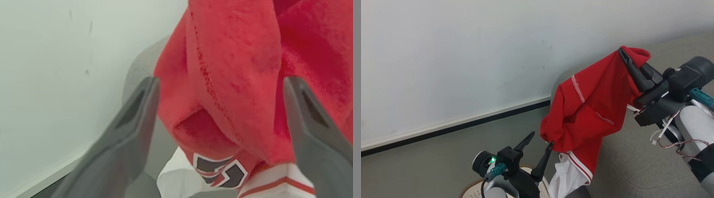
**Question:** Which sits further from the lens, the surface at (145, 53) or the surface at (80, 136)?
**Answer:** The surface at (80, 136).

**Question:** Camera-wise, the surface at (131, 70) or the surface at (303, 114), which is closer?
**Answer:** The surface at (303, 114).

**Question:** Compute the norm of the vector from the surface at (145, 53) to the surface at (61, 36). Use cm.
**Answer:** About 17.1 centimetres.

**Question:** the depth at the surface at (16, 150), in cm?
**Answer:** About 64.0 centimetres.

